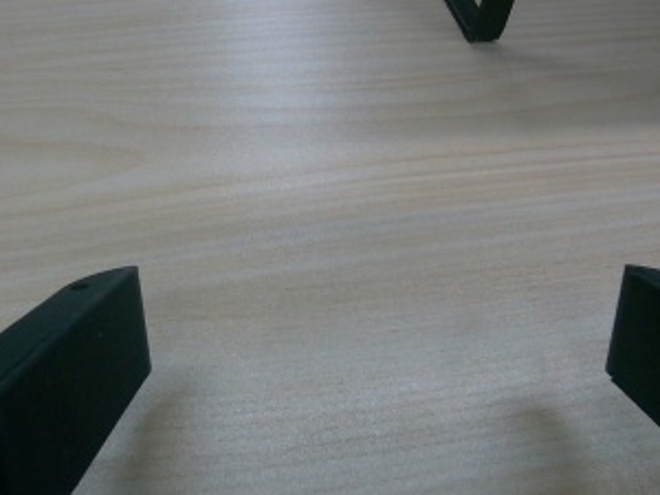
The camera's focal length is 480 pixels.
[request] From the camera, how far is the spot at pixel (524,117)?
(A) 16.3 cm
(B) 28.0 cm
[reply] A
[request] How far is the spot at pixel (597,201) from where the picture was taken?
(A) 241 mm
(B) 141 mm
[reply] B
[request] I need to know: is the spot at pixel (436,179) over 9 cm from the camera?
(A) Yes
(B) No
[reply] A
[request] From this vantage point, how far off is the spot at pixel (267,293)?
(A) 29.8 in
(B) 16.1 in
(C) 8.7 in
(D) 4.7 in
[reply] D
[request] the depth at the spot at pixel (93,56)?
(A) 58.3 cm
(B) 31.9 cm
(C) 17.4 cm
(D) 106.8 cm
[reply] C
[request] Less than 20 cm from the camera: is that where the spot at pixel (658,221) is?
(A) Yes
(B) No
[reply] A
